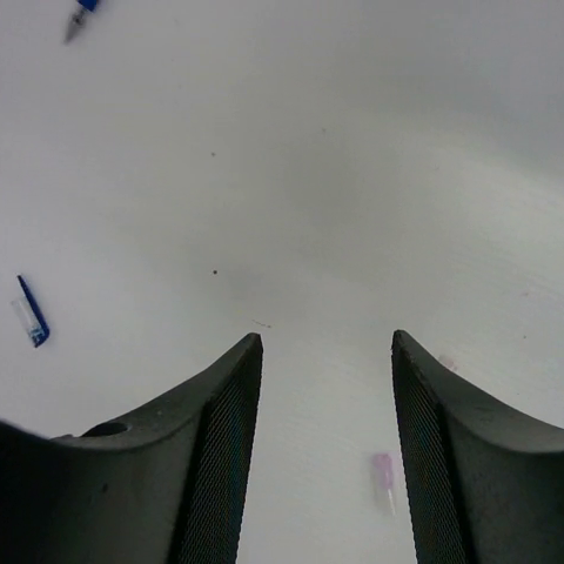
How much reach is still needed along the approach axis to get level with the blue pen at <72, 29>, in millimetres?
about 224 millimetres
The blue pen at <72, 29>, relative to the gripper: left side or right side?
left
